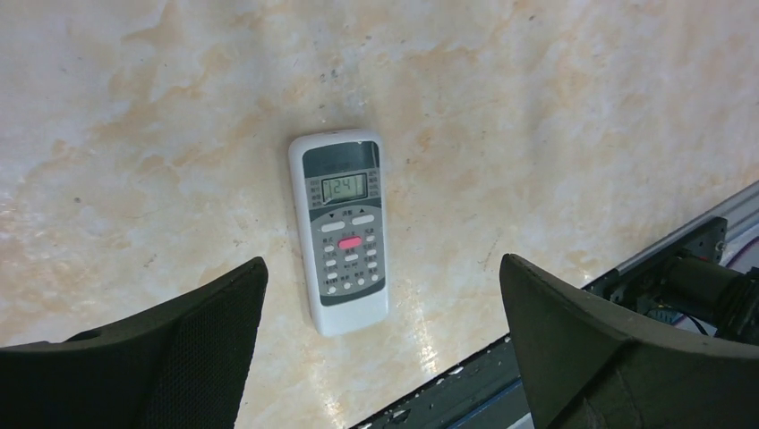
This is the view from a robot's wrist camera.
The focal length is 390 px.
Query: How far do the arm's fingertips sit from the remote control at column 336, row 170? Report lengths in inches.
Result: That's about 3.4 in.
